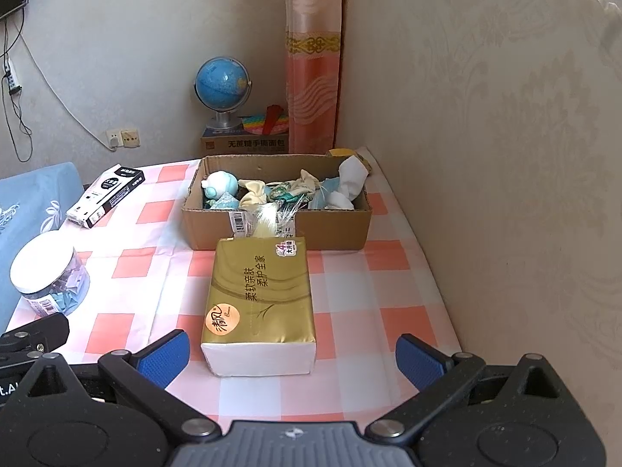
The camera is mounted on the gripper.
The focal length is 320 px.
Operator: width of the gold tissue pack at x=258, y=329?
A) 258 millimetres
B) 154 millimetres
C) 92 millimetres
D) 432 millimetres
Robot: C
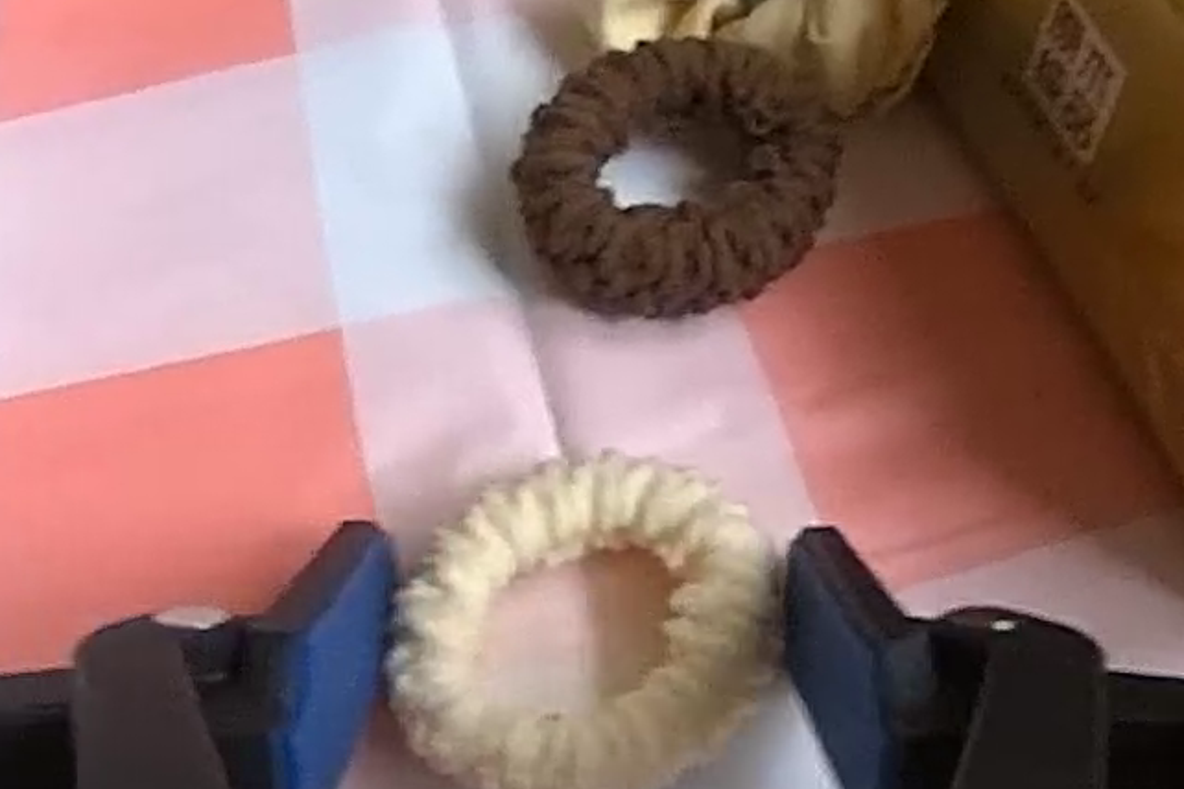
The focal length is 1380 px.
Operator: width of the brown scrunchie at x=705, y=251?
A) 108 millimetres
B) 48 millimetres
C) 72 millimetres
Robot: B
